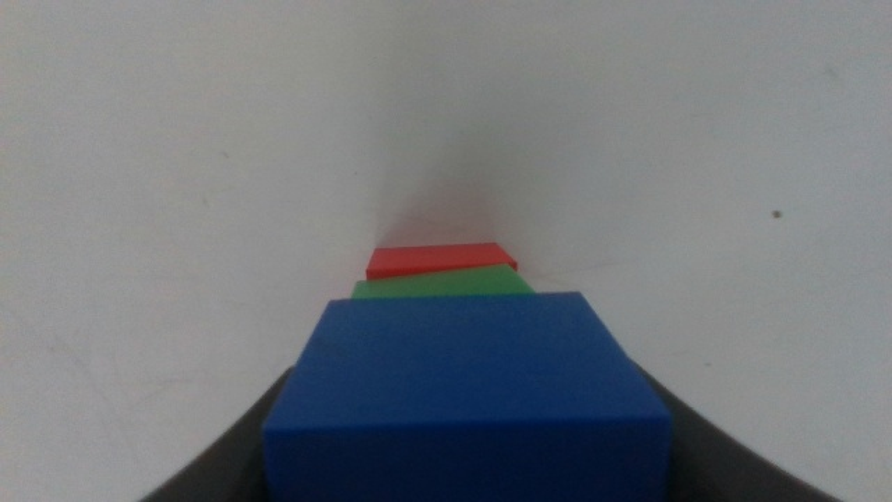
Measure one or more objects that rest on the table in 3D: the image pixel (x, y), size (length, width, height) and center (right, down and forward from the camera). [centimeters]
red block: [383, 262]; [5.8, 1.0, 1.6]; [-0.2, 0.3, 25.0] cm

